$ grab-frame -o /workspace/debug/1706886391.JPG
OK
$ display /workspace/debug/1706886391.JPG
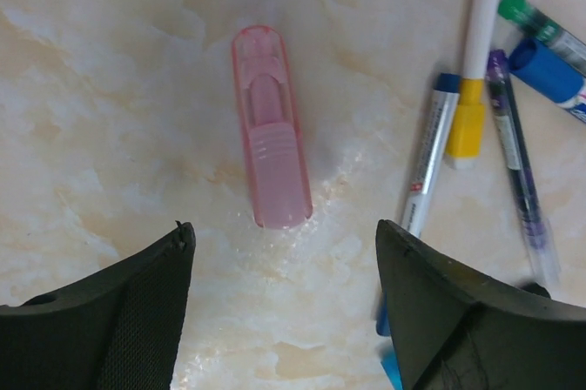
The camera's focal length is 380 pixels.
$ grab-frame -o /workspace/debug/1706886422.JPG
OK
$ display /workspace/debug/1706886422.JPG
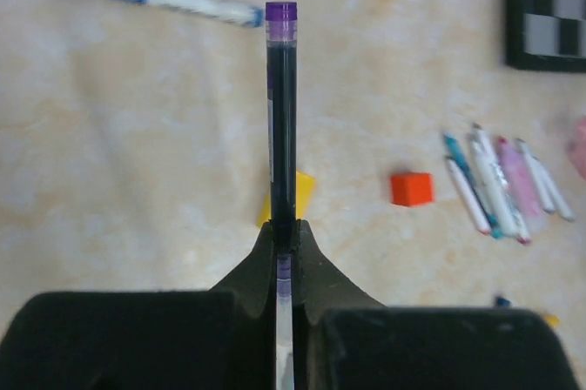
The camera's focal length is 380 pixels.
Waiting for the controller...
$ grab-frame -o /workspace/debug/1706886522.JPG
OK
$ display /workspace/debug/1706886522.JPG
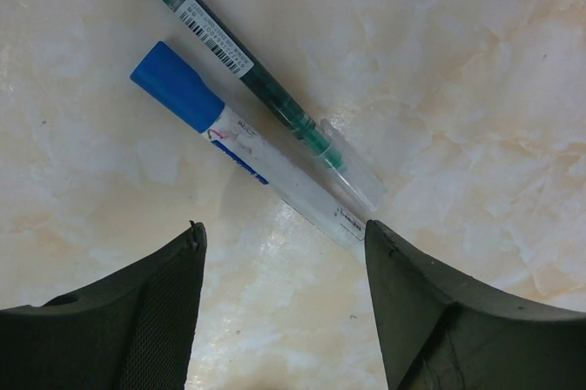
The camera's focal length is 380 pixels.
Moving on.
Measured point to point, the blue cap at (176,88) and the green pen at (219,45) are 0.021 m apart.
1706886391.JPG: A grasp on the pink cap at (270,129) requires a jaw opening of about 0.024 m.
